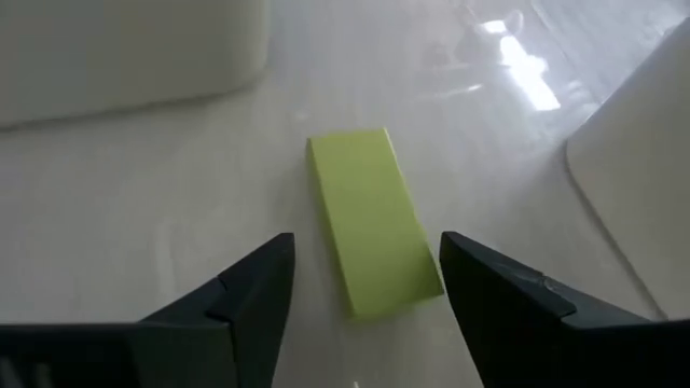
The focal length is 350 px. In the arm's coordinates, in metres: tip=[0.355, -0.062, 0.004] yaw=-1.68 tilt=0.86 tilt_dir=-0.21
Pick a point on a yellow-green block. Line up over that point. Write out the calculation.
Yellow-green block: pixel (371, 220)
Going straight down, the gripper lands at: (376, 250)
Gap right in the picture ~ -0.002 m
Gap up in the picture ~ 0.009 m
Picture right, in the arm's axes = (cos(yaw), sin(yaw)) = (cos(-1.68), sin(-1.68)) = (-0.109, -0.994)
Picture up, in the arm's axes = (-sin(yaw), cos(yaw)) = (0.994, -0.109)
Move = gap right * picture right + gap up * picture up = -0.002 * (-0.109, -0.994) + 0.009 * (0.994, -0.109) = (0.009, 0.001) m
Target = tip + move = (0.355, -0.062) + (0.009, 0.001) = (0.364, -0.061) m
Length of the move = sqrt(0.009**2 + 0.001**2) = 0.009 m
Lined up before moving (within 0.02 m)? 0.009 < 0.02, so yes
